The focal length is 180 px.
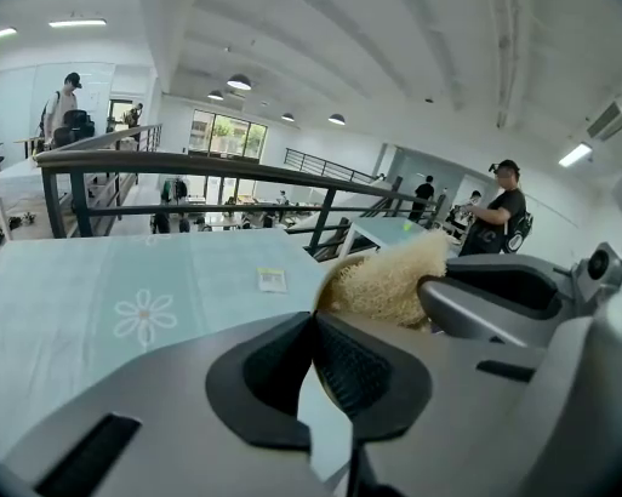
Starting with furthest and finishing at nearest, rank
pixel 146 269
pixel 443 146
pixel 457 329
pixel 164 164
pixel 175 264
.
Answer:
1. pixel 443 146
2. pixel 164 164
3. pixel 175 264
4. pixel 146 269
5. pixel 457 329

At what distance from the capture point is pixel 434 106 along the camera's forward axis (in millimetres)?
3389

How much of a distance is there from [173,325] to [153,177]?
3.846 m

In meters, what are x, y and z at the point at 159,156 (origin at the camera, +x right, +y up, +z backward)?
(-0.576, 0.328, -0.519)

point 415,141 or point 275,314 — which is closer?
point 275,314

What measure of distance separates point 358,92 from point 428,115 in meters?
2.160

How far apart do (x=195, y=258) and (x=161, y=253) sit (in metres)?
0.112

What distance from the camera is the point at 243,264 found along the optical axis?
22.88 inches

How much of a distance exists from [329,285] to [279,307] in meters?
0.393

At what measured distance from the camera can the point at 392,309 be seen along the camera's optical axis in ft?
0.394

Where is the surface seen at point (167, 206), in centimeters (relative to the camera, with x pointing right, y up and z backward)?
(-62.6, 16.7, -66.6)

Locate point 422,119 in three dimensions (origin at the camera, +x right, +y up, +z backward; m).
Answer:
(3.086, 3.451, -3.790)

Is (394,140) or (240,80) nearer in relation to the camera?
(240,80)

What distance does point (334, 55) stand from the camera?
273.5 cm

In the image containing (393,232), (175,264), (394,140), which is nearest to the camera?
(175,264)

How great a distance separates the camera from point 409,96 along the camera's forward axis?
11.622 ft

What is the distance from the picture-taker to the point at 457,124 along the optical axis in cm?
328.2

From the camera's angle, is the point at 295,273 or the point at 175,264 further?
the point at 295,273

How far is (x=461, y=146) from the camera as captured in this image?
3.521 m

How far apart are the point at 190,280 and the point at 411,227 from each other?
179.1 cm

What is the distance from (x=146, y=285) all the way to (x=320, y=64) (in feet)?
17.779

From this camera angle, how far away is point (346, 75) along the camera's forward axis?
11.405ft

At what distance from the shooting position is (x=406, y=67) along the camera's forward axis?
244.4cm
